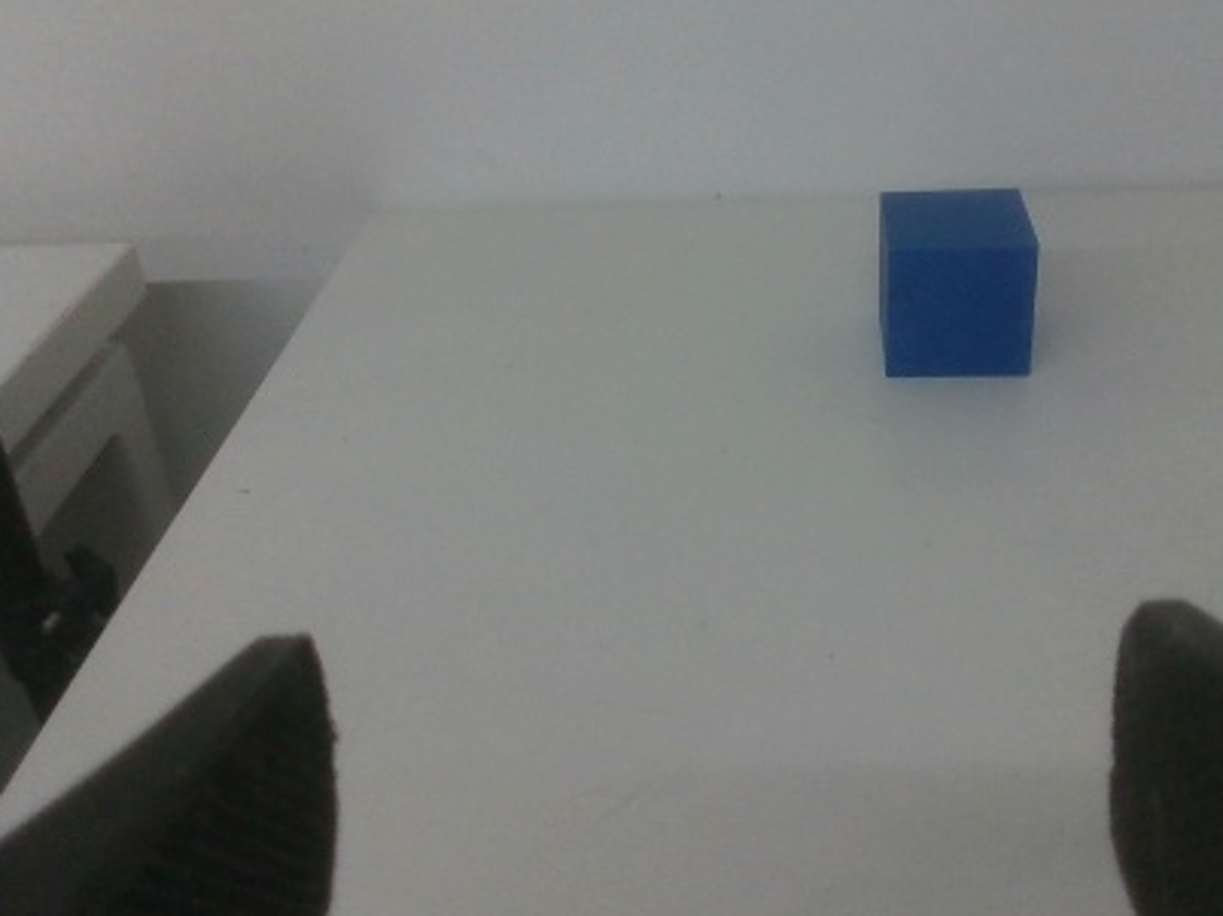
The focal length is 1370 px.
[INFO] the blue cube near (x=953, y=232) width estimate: 5.1 cm
